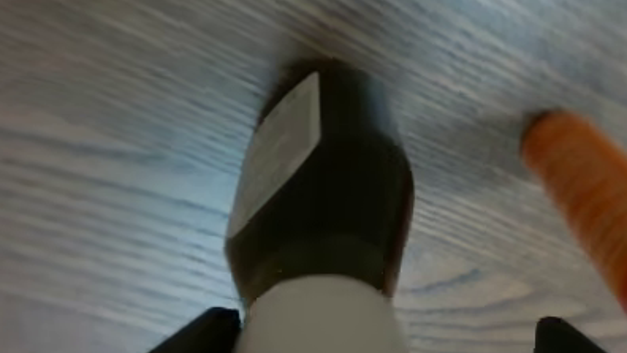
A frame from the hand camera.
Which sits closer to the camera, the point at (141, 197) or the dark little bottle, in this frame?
the dark little bottle
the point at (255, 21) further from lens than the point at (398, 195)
yes
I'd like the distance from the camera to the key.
can't see any key
